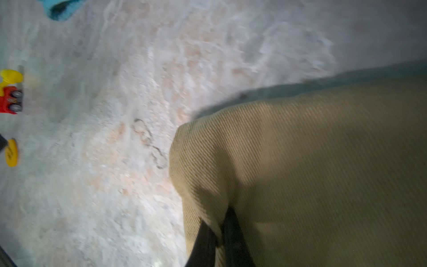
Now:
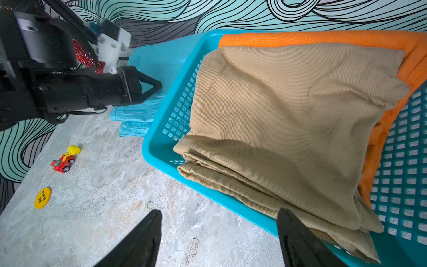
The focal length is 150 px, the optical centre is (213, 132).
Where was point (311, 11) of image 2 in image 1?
out of view
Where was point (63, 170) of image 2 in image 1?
[9, 110]
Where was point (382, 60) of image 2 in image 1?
out of view
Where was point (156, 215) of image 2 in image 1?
on the gripper
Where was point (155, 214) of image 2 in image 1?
on the gripper
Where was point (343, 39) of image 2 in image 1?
out of view
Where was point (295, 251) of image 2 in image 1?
on the gripper
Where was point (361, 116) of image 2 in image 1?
out of view
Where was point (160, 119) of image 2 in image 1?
out of view
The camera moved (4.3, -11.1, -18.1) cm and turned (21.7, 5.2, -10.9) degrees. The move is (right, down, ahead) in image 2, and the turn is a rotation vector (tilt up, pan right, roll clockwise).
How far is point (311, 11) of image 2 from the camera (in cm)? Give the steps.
Match in image 1: out of view, so can't triangulate
Estimated depth ≈ 34.0 cm
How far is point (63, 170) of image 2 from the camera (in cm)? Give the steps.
Match in image 1: (9, 110)
Lens distortion: small
With the camera's turn undone = (9, 110) rotated by (-21.7, -5.2, 10.9) degrees = (-23, 124)
Parallax in x = -23 - 63 = -86 px
Pixels from centre = -23 - 213 = -236 px
Depth = (focal length · move right - pixels from centre · move ahead) / parallax = (150 · 4.3 - (-236) · (-18.1)) / (-86) = (645 - 4271.6) / (-86) = -3626.6 / (-86) = 42.2 cm
